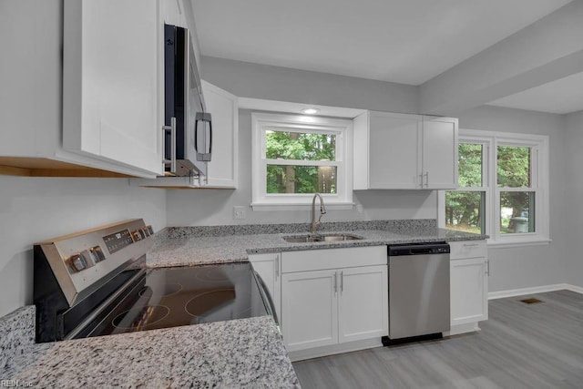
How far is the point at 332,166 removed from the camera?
9.55ft

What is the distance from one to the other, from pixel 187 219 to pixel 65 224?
5.16 ft

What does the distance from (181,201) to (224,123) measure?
0.83 metres

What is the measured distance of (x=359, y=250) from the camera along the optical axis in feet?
7.04

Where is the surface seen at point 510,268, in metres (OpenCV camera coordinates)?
(2.90, 0.98, 3.46)

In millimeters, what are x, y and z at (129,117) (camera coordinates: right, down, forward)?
(-343, -164, 555)

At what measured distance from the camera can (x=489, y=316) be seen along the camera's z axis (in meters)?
2.86

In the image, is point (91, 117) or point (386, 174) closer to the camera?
point (91, 117)

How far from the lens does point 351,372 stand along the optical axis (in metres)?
1.93

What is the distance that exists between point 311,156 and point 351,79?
868 millimetres

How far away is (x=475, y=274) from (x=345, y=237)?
1.23 meters

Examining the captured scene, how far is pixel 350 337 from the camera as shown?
2107mm

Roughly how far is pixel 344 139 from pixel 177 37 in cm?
228

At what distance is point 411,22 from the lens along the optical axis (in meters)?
1.82

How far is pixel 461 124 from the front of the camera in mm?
3287

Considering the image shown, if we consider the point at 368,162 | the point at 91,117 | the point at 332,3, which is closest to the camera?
the point at 91,117

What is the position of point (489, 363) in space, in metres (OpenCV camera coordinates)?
(1.53, 1.31, 2.02)

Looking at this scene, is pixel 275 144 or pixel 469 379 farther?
pixel 275 144

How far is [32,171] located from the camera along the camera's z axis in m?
0.67

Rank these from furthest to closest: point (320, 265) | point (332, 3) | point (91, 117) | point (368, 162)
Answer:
point (368, 162), point (320, 265), point (332, 3), point (91, 117)

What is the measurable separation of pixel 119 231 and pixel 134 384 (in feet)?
2.41

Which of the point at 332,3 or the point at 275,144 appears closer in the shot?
the point at 332,3

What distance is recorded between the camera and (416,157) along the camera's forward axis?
2691 millimetres
